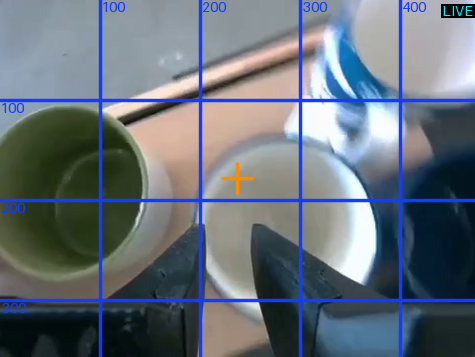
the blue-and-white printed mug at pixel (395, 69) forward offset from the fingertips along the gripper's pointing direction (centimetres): 7
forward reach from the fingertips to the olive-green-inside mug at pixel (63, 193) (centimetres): 13
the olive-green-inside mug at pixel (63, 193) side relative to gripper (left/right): left
